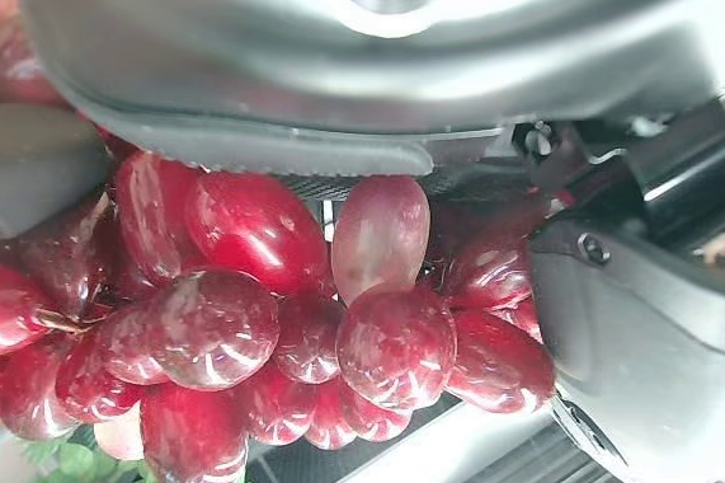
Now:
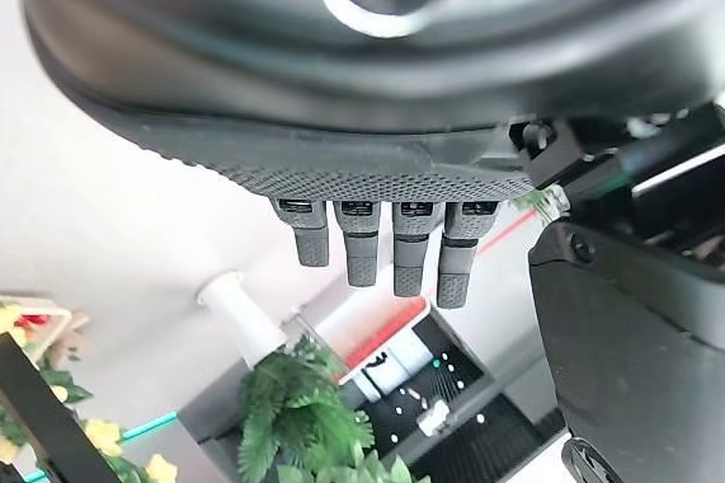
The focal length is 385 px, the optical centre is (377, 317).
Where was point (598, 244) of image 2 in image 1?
on the gripper
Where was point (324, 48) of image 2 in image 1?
on the gripper
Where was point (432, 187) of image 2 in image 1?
moved
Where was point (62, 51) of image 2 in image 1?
on the gripper
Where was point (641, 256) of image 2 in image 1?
on the gripper
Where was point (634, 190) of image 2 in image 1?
on the gripper
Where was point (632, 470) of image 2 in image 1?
on the gripper
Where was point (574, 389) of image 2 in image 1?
on the gripper
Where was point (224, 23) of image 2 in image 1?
on the gripper
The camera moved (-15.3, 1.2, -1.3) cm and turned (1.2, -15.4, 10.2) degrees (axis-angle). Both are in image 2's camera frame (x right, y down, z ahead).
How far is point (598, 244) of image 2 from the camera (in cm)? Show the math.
In image 1: it moves with the camera, so can't triangulate
Estimated depth ≈ 6.3 cm
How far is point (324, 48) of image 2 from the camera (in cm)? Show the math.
In image 1: it moves with the camera, so can't triangulate
Estimated depth ≈ 4.6 cm
